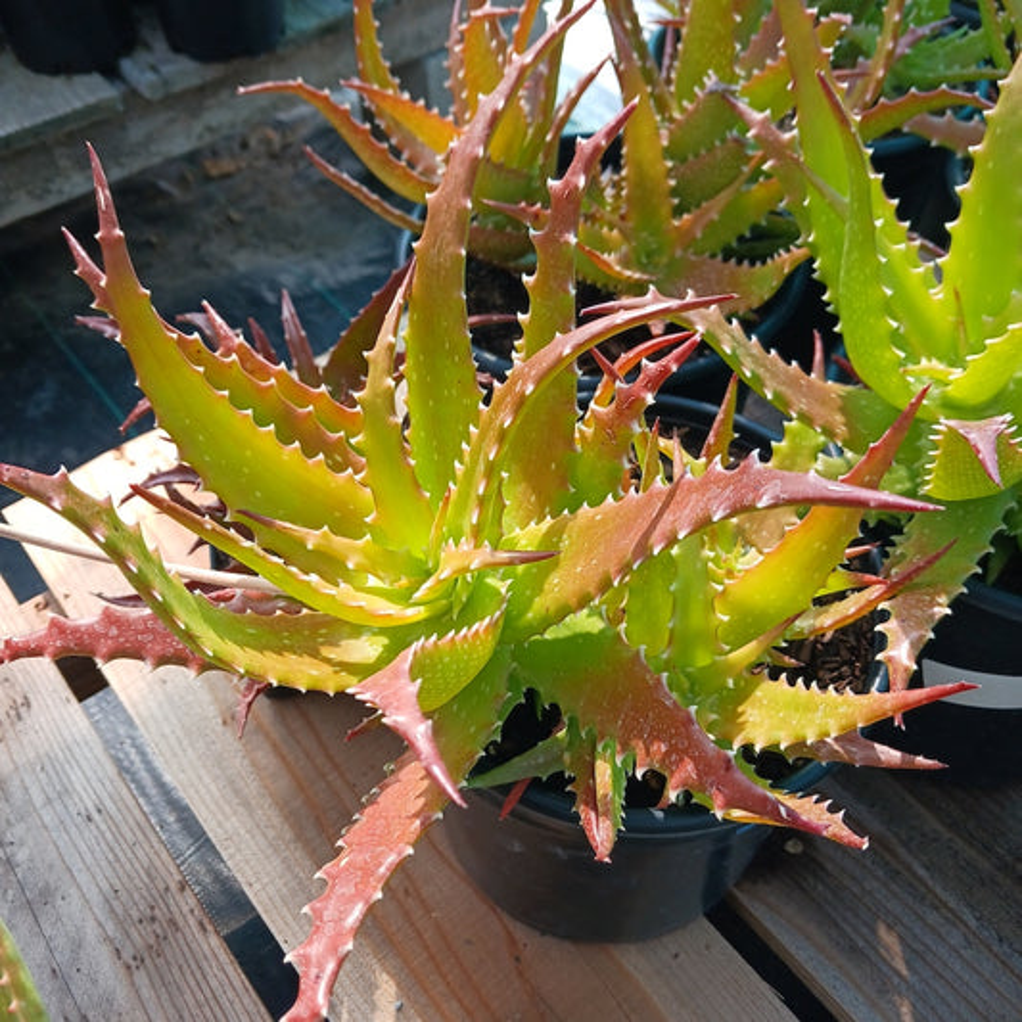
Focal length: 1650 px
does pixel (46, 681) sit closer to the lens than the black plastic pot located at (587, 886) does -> nope
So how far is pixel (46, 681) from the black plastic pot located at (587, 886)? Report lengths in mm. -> 327 millimetres
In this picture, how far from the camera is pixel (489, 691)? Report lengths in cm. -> 67.2 centimetres
